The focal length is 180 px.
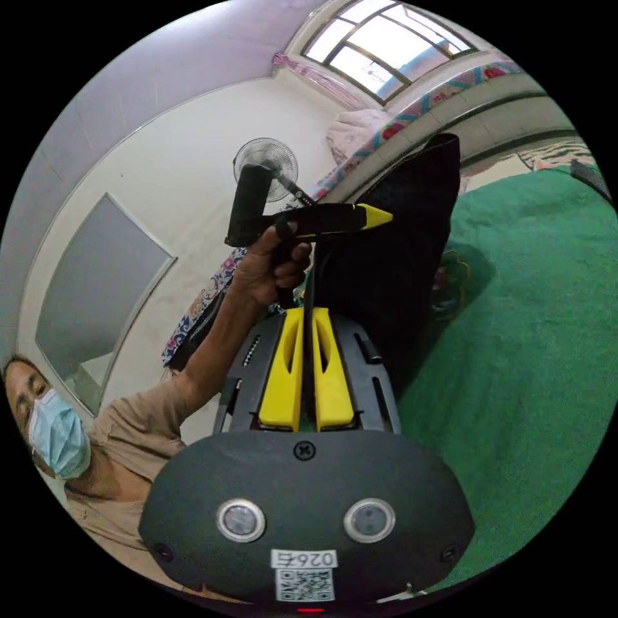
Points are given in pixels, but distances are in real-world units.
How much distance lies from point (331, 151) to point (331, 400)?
2686 mm

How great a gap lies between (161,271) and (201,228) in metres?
0.516

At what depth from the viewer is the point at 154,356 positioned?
122.7 centimetres

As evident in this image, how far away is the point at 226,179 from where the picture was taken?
1326 millimetres

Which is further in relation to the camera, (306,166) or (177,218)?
(306,166)

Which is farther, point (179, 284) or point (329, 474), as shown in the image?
point (179, 284)

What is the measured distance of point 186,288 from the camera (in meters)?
1.306

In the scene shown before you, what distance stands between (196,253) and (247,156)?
34.38 inches

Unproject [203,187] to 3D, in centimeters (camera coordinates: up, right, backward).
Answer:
(114.9, -98.8, -124.9)

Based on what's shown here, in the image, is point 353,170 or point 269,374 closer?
point 269,374

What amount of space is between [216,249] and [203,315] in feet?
1.889

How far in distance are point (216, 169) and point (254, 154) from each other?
66.9cm

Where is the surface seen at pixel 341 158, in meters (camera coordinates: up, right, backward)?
(1.864, 0.371, -1.689)

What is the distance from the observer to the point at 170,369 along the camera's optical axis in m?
1.195

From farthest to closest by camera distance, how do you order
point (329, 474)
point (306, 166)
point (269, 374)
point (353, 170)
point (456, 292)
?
point (306, 166) → point (353, 170) → point (456, 292) → point (269, 374) → point (329, 474)

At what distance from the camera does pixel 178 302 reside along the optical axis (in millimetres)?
1290

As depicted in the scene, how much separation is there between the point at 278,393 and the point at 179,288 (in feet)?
5.430

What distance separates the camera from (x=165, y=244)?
119.8 cm

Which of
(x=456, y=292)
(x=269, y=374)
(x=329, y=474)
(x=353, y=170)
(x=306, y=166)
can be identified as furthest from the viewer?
(x=306, y=166)

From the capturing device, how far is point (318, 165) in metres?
1.738

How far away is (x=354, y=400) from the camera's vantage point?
65mm

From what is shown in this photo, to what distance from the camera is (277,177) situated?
43.24 inches

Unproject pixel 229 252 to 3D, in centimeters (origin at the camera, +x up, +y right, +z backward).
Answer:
(51.9, -69.9, -141.5)
